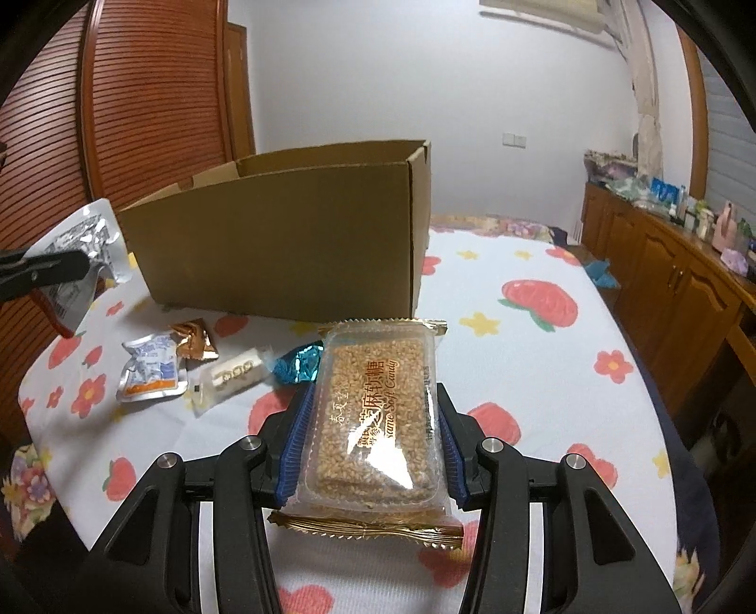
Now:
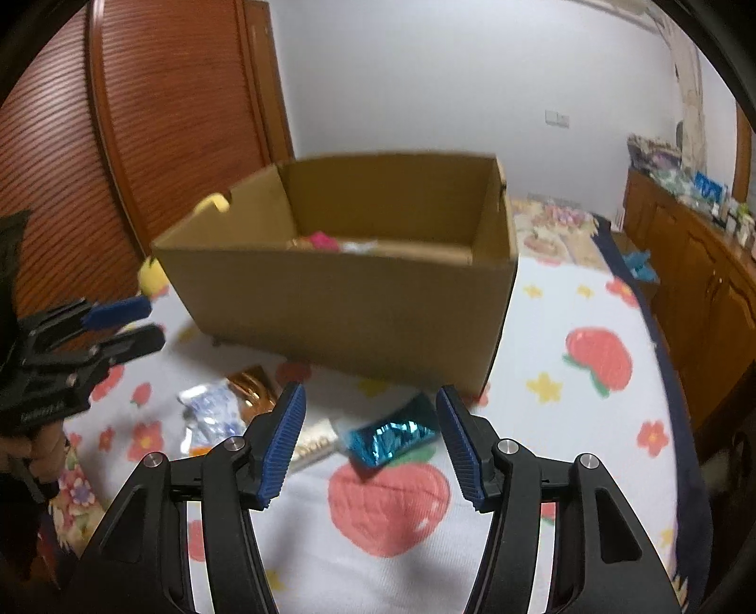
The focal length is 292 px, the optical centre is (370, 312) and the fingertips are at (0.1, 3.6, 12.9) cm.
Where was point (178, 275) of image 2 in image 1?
[139, 234]
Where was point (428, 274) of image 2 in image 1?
[339, 179]
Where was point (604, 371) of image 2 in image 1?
[546, 312]
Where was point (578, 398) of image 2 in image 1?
[519, 332]
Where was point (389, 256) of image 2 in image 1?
[308, 168]
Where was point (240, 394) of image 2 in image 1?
[179, 338]
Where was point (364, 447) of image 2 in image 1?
[286, 369]
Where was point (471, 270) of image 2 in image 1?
[374, 168]
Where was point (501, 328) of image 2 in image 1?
[410, 233]
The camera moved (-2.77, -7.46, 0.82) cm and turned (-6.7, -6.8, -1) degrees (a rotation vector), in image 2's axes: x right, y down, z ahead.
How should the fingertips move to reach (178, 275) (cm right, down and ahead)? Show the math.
Match in image 1: (139, 234)
Lens distortion: too large to triangulate
Depth ~ 22.5 cm
Right of the camera ~ -17.7 cm
Down from the camera ~ -3.5 cm
Offset = (right, down, depth) - fingertips = (-17.7, -3.5, 22.5) - (0.1, 3.6, 12.9) = (-17.8, -7.1, 9.6) cm
Between the fingers? no
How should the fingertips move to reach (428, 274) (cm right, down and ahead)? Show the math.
Match in image 1: (339, 179)
Lens distortion: too large to triangulate
Depth ~ 13.8 cm
Right of the camera = (x - centre x) * depth / focal length = (428 - 370) * 13.8 / 292 = 2.7 cm
Down from the camera = (y - centre y) * depth / focal length = (274 - 312) * 13.8 / 292 = -1.8 cm
Offset = (right, down, depth) - fingertips = (2.7, -1.8, 13.8) - (0.1, 3.6, 12.9) = (2.6, -5.4, 0.9) cm
Between the fingers? no
